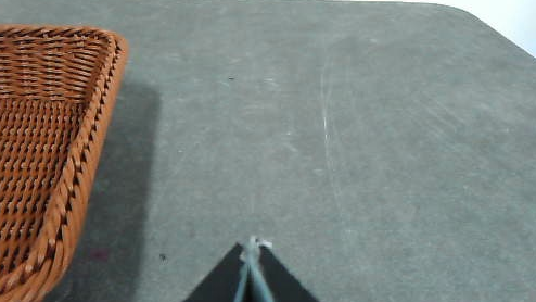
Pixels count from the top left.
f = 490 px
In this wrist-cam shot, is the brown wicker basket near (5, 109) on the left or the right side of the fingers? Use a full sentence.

Relative to the end effector, the brown wicker basket falls on the left.

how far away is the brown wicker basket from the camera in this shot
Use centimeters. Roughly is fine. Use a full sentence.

The z-distance from the camera to the brown wicker basket is 39 centimetres.

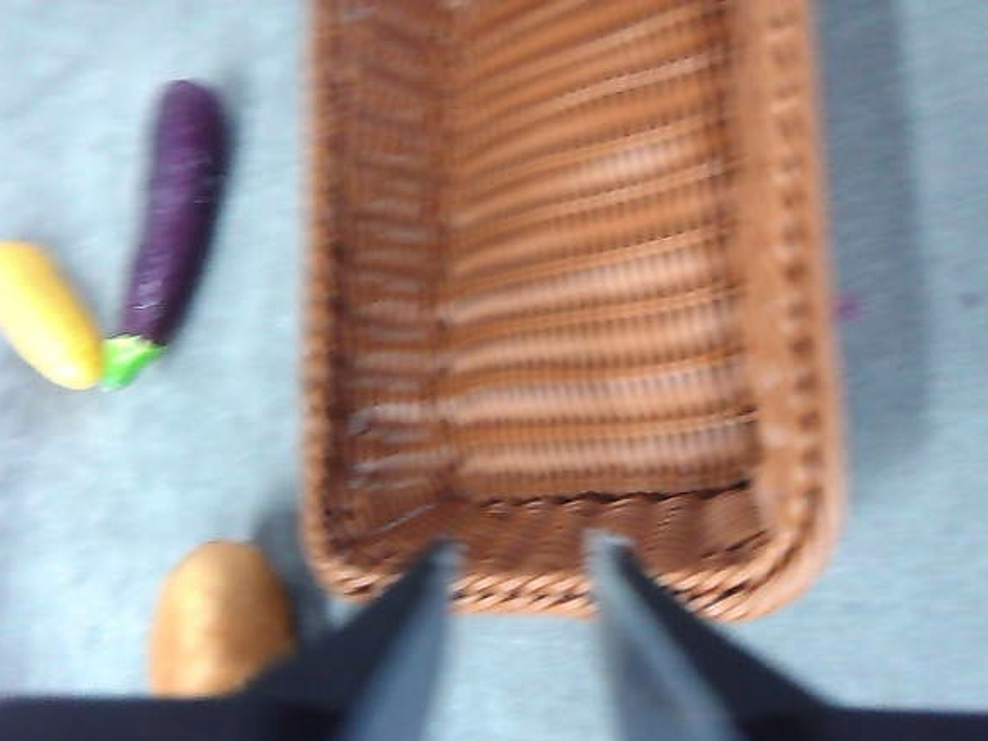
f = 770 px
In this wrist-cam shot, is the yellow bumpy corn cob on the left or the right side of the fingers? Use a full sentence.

Relative to the end effector, the yellow bumpy corn cob falls on the left.

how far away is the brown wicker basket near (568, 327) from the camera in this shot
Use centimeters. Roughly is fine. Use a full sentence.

The z-distance from the camera to the brown wicker basket is 31 centimetres.

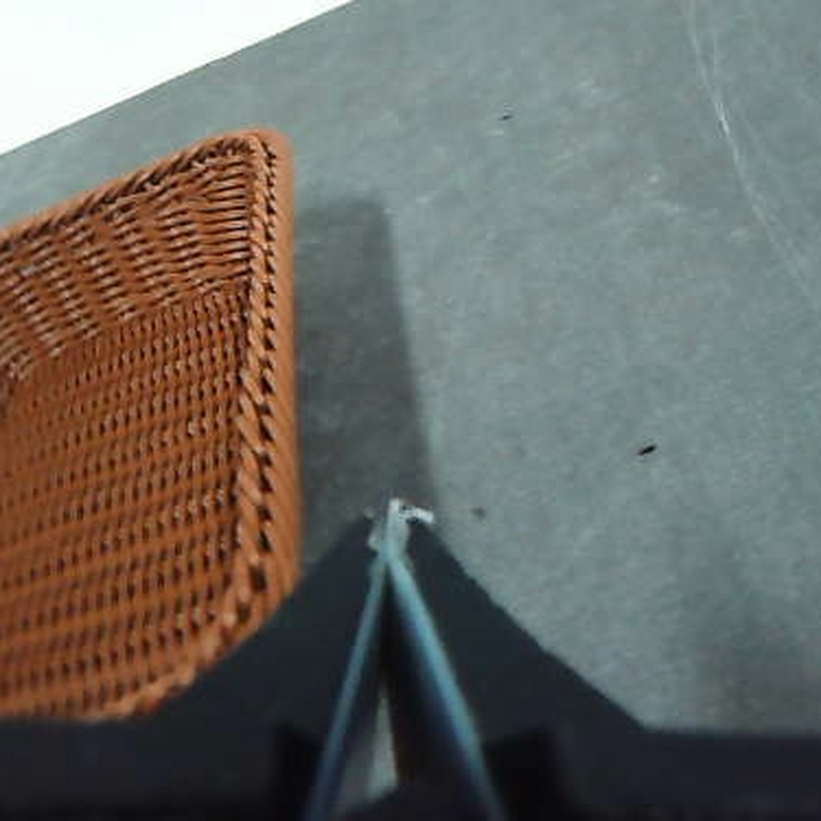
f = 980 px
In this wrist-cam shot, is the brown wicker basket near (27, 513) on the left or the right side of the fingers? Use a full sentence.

Relative to the end effector, the brown wicker basket falls on the left.

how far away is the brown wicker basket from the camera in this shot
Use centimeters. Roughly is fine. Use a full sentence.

The z-distance from the camera to the brown wicker basket is 37 centimetres.

